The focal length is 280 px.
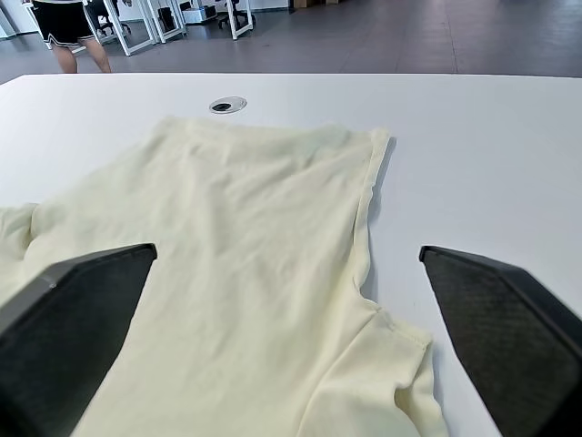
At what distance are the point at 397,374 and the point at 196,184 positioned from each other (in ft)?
0.80

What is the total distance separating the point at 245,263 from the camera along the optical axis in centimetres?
20.7

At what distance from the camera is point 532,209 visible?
210 mm

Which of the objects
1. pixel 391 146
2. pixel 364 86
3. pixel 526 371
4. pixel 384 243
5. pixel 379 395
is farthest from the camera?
pixel 364 86

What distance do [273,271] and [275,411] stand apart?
8.6 centimetres

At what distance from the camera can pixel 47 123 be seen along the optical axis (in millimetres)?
453

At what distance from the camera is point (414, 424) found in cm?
12.6

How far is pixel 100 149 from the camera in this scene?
36.4cm

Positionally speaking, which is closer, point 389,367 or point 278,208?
point 389,367

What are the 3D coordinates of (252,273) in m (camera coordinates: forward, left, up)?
(0.200, 0.028, -0.029)

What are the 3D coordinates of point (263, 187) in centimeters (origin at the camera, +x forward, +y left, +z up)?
(27.1, 2.7, 4.6)

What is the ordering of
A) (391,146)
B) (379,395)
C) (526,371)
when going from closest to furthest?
1. (526,371)
2. (379,395)
3. (391,146)

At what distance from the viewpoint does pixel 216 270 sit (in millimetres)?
205

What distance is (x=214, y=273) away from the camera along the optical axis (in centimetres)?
20.4

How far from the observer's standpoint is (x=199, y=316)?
0.18m

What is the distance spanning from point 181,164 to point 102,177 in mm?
91

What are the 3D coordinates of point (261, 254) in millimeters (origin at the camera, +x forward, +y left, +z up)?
(211, 22, -16)

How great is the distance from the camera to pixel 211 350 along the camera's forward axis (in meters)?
0.17

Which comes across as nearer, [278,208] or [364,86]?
[278,208]

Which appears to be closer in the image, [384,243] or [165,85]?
[384,243]

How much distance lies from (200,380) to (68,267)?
0.382 feet

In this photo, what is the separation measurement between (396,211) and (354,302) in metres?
0.10

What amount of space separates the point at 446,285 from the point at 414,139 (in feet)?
0.84
